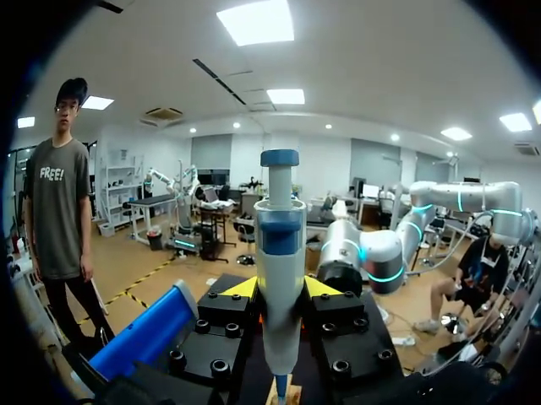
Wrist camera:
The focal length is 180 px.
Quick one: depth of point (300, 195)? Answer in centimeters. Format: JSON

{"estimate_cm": 521.8}

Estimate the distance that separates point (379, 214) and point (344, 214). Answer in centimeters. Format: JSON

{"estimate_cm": 210.6}

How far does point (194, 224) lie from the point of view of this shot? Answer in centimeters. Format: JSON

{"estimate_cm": 291.9}

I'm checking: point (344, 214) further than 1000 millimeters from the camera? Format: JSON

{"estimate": true}

